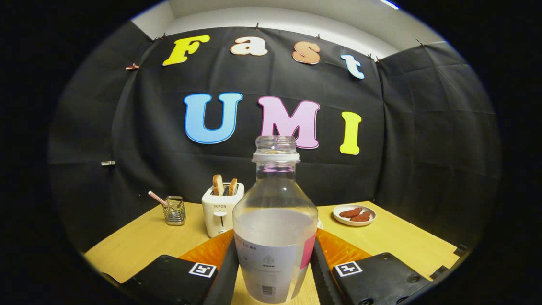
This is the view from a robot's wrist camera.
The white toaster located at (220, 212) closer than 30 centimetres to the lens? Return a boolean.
False
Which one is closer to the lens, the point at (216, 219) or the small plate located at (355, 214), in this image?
point at (216, 219)
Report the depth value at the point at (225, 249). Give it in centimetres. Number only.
9.0
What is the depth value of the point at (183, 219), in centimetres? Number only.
48.6
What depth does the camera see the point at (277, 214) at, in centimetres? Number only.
8.6
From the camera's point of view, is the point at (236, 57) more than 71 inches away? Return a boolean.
False
